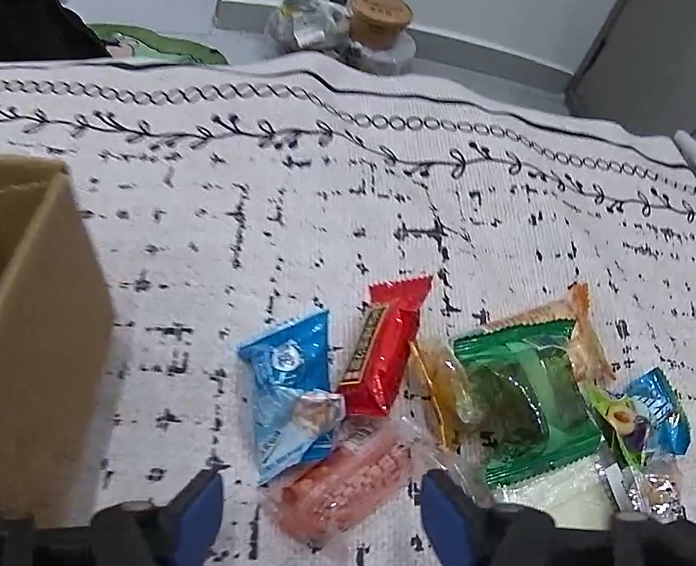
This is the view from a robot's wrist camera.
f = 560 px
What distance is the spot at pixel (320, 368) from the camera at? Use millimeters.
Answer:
It's about 196 mm away.
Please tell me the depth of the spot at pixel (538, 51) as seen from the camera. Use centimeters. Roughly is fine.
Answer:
Around 126 cm.
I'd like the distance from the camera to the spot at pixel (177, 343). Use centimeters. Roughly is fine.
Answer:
22 cm or so.
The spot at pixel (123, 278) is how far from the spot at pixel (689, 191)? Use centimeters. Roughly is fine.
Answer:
~37 cm
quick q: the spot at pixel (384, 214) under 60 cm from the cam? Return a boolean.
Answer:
true
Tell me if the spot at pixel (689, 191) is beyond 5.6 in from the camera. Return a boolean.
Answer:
true
